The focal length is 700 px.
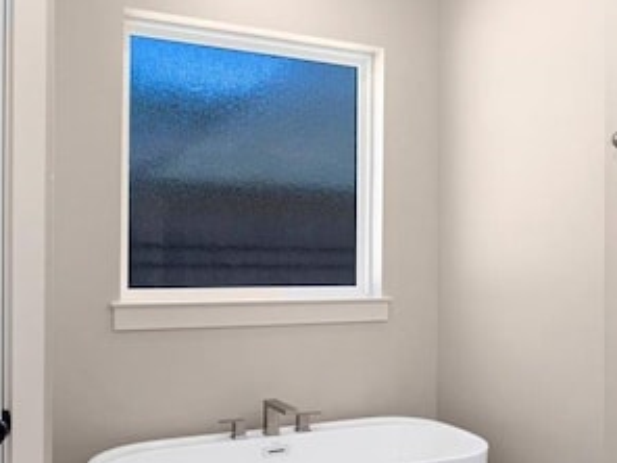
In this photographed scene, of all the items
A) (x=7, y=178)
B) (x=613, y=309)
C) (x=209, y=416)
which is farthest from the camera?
(x=209, y=416)

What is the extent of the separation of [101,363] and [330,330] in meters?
0.99

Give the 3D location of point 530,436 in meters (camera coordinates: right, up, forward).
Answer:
(0.90, -0.83, 2.75)

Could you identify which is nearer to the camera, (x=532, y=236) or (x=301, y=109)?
(x=532, y=236)

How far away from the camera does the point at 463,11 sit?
3.27 meters

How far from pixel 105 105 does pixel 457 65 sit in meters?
1.60

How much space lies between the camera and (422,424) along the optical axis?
3.02 m

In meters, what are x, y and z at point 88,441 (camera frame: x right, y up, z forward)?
(-0.85, -0.82, 2.74)

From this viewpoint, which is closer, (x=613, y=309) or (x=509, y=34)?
(x=613, y=309)

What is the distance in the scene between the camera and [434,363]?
338 centimetres

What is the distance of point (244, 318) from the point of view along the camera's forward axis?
3.00 m

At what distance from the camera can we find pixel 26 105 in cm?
170

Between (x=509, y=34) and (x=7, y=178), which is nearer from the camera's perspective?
(x=7, y=178)

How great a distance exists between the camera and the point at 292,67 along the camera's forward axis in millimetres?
3300

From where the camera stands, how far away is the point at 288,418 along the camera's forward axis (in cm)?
299

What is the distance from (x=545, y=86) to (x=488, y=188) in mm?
517

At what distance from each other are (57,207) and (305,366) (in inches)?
48.2

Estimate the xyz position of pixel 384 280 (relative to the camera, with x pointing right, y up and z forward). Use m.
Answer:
(0.37, -0.23, 3.28)

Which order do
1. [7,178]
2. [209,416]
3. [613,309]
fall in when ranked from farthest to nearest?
[209,416], [613,309], [7,178]

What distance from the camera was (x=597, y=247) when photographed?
2.46 m

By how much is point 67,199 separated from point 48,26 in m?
1.05

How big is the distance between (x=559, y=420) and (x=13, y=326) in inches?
77.2

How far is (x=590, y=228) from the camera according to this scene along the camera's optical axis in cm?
249
